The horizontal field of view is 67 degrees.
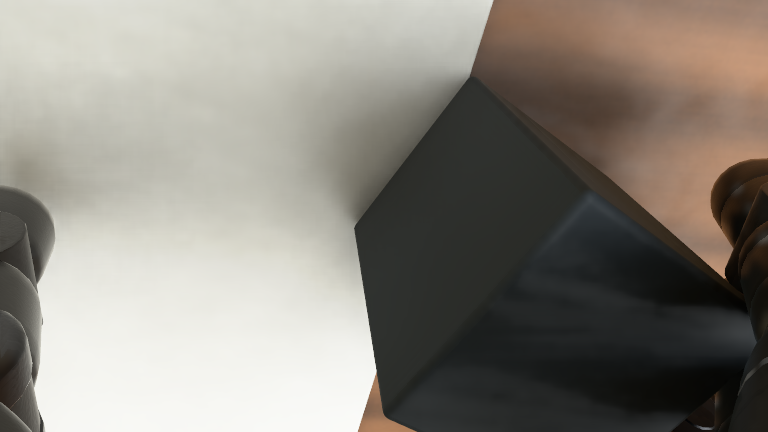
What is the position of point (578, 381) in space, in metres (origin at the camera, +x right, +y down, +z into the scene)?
(0.039, 0.033, 0.117)

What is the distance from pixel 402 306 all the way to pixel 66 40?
11.5 centimetres

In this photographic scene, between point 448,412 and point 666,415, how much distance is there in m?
0.048

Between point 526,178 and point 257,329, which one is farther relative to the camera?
point 257,329

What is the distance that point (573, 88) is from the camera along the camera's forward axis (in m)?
0.176

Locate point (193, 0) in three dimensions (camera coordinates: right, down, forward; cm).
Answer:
(-5.0, -5.7, 15.5)

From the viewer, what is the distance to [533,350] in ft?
0.368

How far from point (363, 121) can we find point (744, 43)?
11.6cm

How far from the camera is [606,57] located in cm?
17.3

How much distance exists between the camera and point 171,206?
180mm

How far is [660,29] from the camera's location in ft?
0.559

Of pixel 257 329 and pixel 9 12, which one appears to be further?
pixel 257 329

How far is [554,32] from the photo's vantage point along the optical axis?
0.168 metres

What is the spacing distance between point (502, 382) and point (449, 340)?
15 millimetres

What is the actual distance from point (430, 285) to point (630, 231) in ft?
0.139

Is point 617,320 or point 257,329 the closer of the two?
point 617,320

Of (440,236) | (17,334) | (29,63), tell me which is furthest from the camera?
(29,63)

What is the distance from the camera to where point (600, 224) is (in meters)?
0.101

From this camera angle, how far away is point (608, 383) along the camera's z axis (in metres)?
0.119

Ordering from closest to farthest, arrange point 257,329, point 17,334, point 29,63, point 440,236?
point 17,334 < point 440,236 < point 29,63 < point 257,329

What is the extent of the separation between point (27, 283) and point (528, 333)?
0.335 ft

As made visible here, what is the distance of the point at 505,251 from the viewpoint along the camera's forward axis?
109 millimetres

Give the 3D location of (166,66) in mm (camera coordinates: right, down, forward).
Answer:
(-60, -41, 162)
